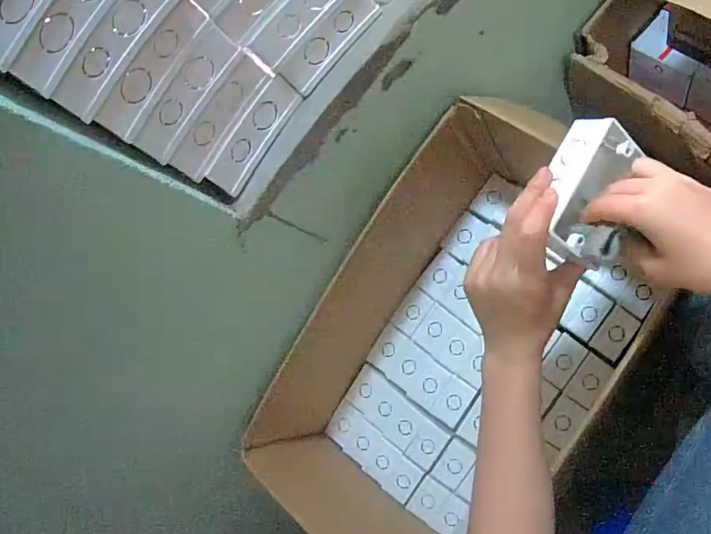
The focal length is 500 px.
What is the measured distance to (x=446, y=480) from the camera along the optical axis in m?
0.609

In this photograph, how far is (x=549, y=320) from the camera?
0.368m

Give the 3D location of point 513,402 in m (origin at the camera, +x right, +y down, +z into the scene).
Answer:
(0.126, 0.110, 0.375)

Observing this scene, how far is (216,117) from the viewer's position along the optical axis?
0.378m

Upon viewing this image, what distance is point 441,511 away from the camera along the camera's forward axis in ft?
1.982

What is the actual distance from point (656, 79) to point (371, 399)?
2.341 ft

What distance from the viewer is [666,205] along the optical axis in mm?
267

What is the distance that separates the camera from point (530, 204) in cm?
33.6

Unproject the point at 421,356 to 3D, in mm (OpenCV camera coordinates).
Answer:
(89, 121, 662)

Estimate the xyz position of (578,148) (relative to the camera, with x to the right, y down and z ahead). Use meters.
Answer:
(0.161, -0.093, 0.338)

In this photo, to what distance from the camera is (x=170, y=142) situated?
0.358 meters

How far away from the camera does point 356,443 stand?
679 millimetres

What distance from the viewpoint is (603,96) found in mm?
621
